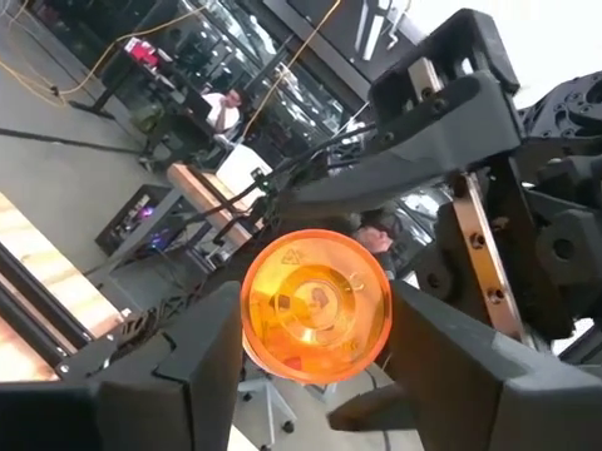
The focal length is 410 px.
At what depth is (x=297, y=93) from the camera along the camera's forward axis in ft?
13.947

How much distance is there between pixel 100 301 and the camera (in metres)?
0.693

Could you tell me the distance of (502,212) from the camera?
15.3cm

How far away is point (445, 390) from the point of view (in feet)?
0.249

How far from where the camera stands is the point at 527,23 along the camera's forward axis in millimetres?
3059

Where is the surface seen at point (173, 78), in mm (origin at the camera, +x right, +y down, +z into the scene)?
(-1358, -1568, 4260)

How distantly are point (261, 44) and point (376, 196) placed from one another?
15.044 ft

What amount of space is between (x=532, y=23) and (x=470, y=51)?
3.603 metres

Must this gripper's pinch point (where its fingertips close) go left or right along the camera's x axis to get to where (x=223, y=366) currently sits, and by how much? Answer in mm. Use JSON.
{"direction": "left", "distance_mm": 20}

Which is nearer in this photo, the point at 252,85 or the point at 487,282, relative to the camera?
the point at 487,282

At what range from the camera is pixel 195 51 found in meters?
4.290

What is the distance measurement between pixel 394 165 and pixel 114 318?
0.675 meters

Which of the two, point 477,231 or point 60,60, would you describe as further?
point 60,60

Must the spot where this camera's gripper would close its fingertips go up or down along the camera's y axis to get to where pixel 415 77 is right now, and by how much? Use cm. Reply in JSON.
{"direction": "up", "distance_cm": 7.8}

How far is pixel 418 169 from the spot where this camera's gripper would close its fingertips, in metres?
0.057

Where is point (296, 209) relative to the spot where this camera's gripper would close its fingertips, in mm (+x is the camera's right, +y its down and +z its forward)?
(-6, -25, 16)

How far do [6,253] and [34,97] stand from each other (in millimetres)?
3697

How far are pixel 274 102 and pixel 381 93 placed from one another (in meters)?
4.273

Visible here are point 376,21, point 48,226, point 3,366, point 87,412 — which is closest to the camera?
point 87,412

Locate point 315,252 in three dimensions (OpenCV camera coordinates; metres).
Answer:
(0.004, 0.007, 0.110)

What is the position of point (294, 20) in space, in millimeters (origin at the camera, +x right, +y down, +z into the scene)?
(-78, -2155, 4268)

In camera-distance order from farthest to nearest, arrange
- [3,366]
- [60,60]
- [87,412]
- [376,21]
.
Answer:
[60,60], [376,21], [3,366], [87,412]

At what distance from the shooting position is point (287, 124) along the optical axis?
4228 mm

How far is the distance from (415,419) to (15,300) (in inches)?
23.97

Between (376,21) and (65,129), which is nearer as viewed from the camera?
(65,129)

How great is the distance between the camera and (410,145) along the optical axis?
0.137 meters

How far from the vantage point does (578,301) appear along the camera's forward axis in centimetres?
14.0
